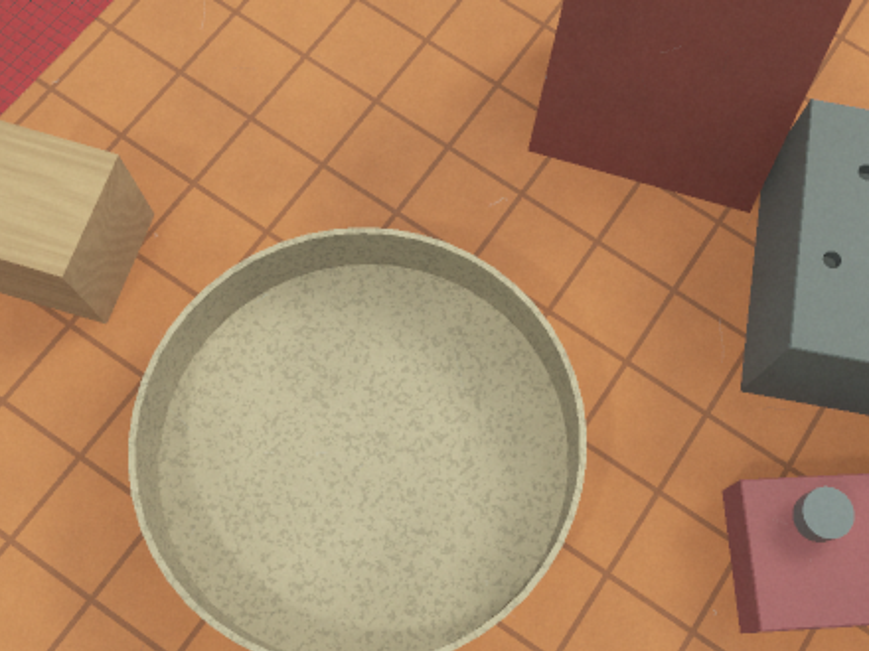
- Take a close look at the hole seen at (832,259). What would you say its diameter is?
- 6 millimeters
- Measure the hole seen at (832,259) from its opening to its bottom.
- 5 millimeters
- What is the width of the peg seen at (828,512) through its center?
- 17 millimeters
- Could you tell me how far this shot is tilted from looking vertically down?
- 19°
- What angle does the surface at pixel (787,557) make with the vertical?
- 90°
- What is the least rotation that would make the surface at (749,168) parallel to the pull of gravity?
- 23°
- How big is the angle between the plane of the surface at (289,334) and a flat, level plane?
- 0°
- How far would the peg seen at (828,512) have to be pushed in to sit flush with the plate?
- 9 millimeters
